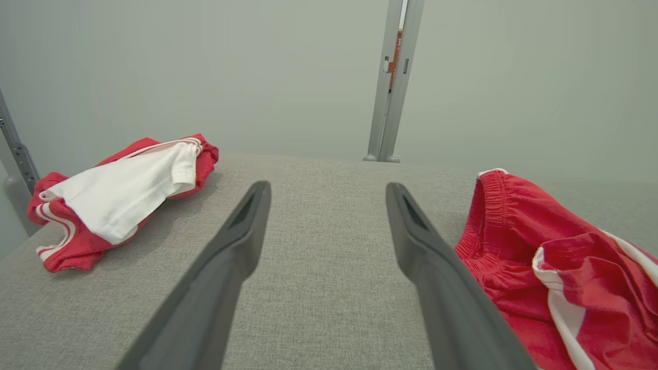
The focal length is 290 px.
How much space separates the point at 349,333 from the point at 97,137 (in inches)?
34.86

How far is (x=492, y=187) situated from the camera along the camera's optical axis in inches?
10.86

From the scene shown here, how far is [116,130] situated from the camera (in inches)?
29.68

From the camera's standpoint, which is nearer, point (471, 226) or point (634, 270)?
point (634, 270)

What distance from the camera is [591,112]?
77.4cm

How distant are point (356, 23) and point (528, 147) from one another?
0.588 meters

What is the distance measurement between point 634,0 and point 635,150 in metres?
0.430

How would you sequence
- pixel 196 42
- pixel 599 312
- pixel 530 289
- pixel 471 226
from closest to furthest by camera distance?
pixel 599 312, pixel 530 289, pixel 471 226, pixel 196 42

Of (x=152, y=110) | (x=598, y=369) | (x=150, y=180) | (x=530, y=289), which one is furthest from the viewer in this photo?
(x=152, y=110)

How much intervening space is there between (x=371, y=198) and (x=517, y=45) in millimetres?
620

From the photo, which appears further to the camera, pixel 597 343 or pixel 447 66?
pixel 447 66

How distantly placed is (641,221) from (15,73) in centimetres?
128.7

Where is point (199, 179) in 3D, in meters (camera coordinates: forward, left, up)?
(0.327, 0.149, 0.006)

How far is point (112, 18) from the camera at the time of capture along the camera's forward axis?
2.033ft

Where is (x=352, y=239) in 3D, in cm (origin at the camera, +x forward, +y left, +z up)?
(29.8, -2.3, -5.5)

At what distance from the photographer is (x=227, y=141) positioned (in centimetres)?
78.2

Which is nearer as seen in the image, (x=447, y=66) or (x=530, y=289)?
(x=530, y=289)

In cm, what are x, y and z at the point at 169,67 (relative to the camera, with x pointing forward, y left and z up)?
(68.1, 39.2, 29.0)

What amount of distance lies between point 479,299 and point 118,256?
30.5cm

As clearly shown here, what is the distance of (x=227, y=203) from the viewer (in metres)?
0.339

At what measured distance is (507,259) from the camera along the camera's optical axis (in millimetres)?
262

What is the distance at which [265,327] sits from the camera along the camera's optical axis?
0.215m

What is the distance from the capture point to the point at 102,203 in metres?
0.238
